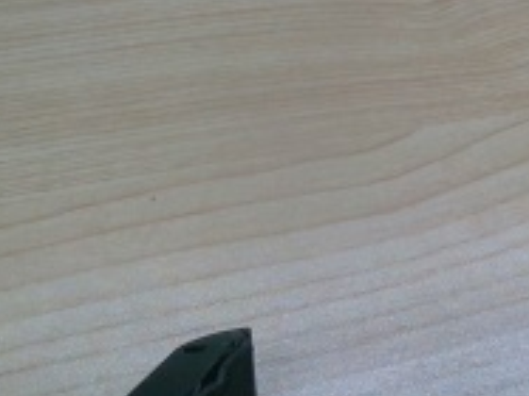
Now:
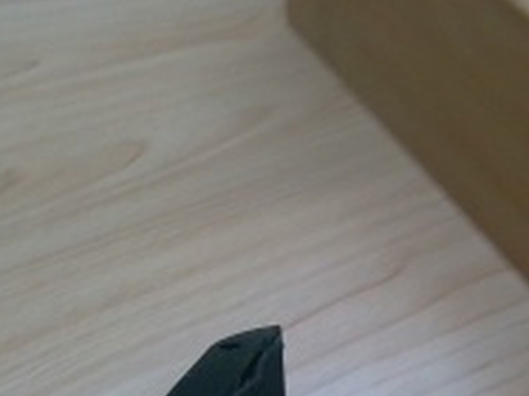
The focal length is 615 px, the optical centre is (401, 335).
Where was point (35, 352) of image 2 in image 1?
out of view
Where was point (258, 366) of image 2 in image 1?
on the gripper
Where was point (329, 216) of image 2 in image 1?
out of view
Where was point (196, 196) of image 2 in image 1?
out of view
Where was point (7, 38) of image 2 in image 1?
out of view
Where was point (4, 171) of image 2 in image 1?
out of view
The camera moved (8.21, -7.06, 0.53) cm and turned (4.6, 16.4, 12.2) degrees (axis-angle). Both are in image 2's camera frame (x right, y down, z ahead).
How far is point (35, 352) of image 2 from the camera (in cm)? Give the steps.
Match in image 1: out of view, so can't triangulate
Depth by eye ≈ 16.5 cm
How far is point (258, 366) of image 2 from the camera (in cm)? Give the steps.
Match in image 1: it moves with the camera, so can't triangulate
Depth by eye ≈ 8.6 cm
